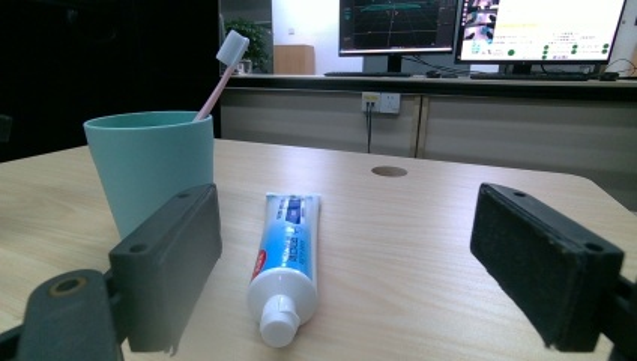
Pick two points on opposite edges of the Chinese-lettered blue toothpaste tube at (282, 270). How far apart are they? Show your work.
Actual size ~ 3.4 cm
Endpoints: (254, 270), (316, 271)
Size in pixels = sqrt((316 - 254)**2 + (271 - 270)**2) = 62 px
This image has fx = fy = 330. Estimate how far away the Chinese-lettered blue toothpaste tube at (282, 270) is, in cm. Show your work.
Depth = focal length * actual size / size in pixels = 330 * 3.4 / 62 = 18.1 cm
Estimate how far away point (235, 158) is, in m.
0.513
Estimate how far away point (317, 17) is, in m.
3.776
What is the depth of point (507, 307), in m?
0.196
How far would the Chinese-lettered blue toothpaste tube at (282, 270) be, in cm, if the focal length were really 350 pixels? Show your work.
Depth = focal length * actual size / size in pixels = 350 * 3.4 / 62 = 19.2 cm
